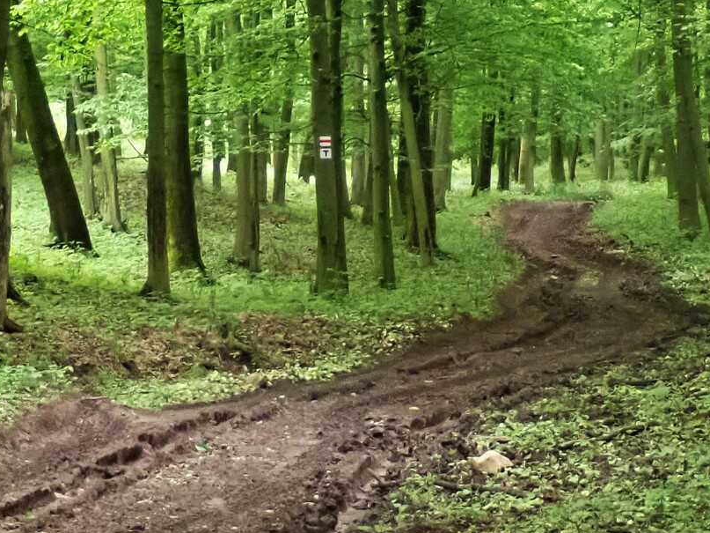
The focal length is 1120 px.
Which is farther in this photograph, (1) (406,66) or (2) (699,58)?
(2) (699,58)

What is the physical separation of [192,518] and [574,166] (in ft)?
184

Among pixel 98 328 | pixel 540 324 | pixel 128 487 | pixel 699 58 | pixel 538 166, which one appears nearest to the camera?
pixel 128 487

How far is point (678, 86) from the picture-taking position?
96.4 feet

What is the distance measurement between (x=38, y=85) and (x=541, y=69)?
52.7 feet

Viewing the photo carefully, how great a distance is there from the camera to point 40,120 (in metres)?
19.9

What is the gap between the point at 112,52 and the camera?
89.5 feet

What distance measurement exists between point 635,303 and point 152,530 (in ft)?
48.6

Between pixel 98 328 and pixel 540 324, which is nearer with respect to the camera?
pixel 98 328

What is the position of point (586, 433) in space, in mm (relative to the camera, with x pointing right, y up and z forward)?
(2254, -1659, 11596)

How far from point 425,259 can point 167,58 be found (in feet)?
28.0

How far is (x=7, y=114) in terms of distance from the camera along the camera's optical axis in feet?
53.3

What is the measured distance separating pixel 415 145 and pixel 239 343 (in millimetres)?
9821

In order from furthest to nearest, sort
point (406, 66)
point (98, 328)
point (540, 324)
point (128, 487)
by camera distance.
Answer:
point (406, 66) → point (540, 324) → point (98, 328) → point (128, 487)

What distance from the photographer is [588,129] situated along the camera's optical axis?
159 feet

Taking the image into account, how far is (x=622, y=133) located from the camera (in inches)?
2006

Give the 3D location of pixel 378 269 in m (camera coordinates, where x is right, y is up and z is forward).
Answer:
(0.44, -0.05, 23.47)

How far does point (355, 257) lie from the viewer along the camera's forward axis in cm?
2600

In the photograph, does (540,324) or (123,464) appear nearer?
(123,464)

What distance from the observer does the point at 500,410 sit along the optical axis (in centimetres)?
1310

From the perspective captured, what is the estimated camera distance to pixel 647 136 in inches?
1843

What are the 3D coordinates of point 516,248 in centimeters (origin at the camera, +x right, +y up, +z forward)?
(432, 49, 3179)

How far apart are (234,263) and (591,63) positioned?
14.3 meters
